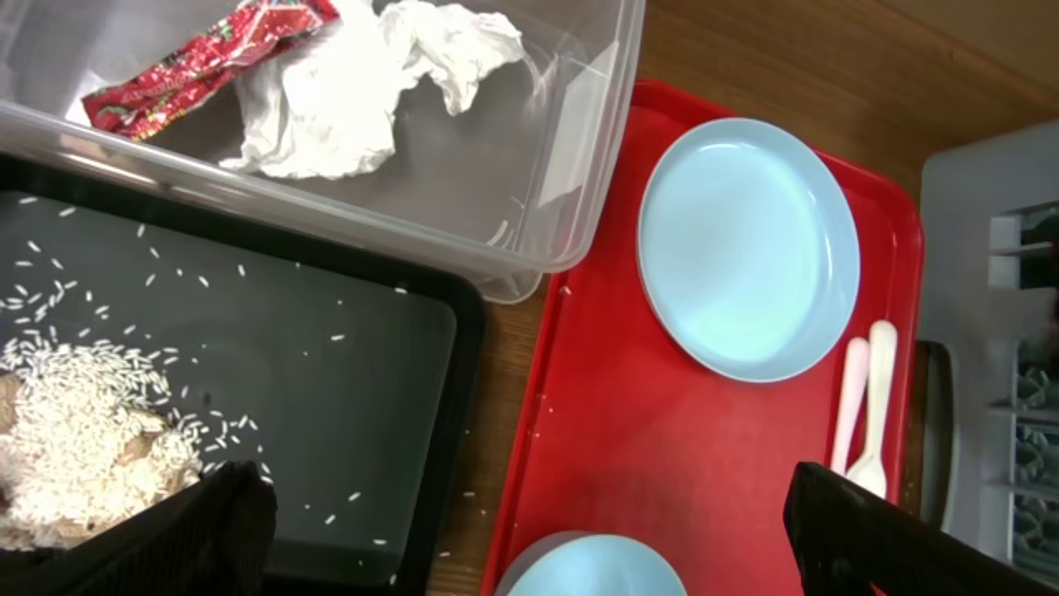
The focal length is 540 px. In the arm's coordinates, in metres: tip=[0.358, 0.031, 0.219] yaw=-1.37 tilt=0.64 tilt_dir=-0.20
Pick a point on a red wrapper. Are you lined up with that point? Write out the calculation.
Red wrapper: pixel (138, 106)
Where the gripper would land, going straight down: (420, 404)
Error right in the image ≈ -0.146 m
Error up in the image ≈ 0.148 m
Image right, in the arm's axes = (cos(yaw), sin(yaw)) = (cos(-1.37), sin(-1.37)) = (0.199, -0.980)
Image up, in the arm's axes = (-sin(yaw), cos(yaw)) = (0.980, 0.199)
Move = error right × image right + error up × image up = -0.146 × (0.199, -0.980) + 0.148 × (0.980, 0.199) = (0.116, 0.173) m
Target = tip + move = (0.358, 0.031) + (0.116, 0.173) = (0.474, 0.204) m
Length of the move = √(0.116² + 0.173²) = 0.208 m
Lined up (within 0.02 m)? 0.208 ≥ 0.02, so no
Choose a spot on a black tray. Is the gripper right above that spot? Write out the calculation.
Black tray: pixel (358, 406)
Where the gripper would land, going straight down: (420, 404)
Error right in the image ≈ -0.035 m
Error up in the image ≈ -0.001 m
Image right, in the arm's axes = (cos(yaw), sin(yaw)) = (cos(-1.37), sin(-1.37)) = (0.199, -0.980)
Image up, in the arm's axes = (-sin(yaw), cos(yaw)) = (0.980, 0.199)
Move = error right × image right + error up × image up = -0.035 × (0.199, -0.980) + (-0.001) × (0.980, 0.199) = (-0.008, 0.034) m
Target = tip + move = (0.358, 0.031) + (-0.008, 0.034) = (0.350, 0.065) m
Length of the move = √((-0.008)² + 0.034²) = 0.035 m
Lined up (within 0.02 m)? 0.035 ≥ 0.02, so no
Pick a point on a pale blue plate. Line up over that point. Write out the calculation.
Pale blue plate: pixel (748, 250)
Where the gripper would land, going straight down: (420, 404)
Error right in the image ≈ 0.231 m
Error up in the image ≈ 0.108 m
Image right, in the arm's axes = (cos(yaw), sin(yaw)) = (cos(-1.37), sin(-1.37)) = (0.199, -0.980)
Image up, in the arm's axes = (-sin(yaw), cos(yaw)) = (0.980, 0.199)
Move = error right × image right + error up × image up = 0.231 × (0.199, -0.980) + 0.108 × (0.980, 0.199) = (0.152, -0.205) m
Target = tip + move = (0.358, 0.031) + (0.152, -0.205) = (0.510, -0.174) m
Length of the move = √(0.152² + (-0.205)²) = 0.255 m
Already lined up (within 0.02 m)? 0.255 ≥ 0.02, so no
